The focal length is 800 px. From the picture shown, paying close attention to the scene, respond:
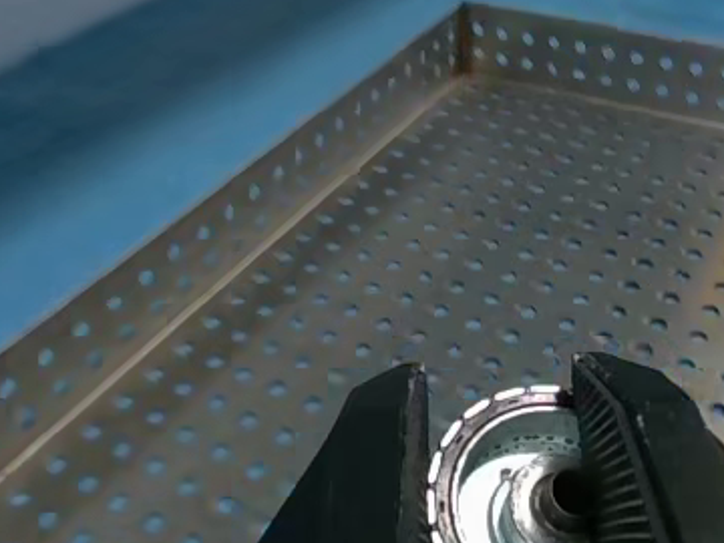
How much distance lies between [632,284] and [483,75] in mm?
193

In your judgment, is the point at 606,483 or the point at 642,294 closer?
the point at 606,483

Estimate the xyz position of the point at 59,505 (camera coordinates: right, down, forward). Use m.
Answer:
(-0.100, 0.078, 0.267)

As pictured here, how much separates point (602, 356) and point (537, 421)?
0.01 metres

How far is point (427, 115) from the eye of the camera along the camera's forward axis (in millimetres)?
427

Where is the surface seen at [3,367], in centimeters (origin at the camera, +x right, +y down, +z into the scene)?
(-12.2, 3.3, 27.9)

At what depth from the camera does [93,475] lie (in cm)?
27.6

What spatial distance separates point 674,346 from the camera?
11.04 inches

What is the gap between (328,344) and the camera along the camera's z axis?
0.31 meters

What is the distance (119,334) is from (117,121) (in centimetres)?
22.1

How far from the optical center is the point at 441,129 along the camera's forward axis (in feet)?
1.36

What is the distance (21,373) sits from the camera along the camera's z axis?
28.4 centimetres

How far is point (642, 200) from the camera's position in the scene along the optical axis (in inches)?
13.89

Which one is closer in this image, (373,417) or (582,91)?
(373,417)

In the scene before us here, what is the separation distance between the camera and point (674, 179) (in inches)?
14.21

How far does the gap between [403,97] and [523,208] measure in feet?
0.34

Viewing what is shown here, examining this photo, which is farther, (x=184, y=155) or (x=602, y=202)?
(x=184, y=155)

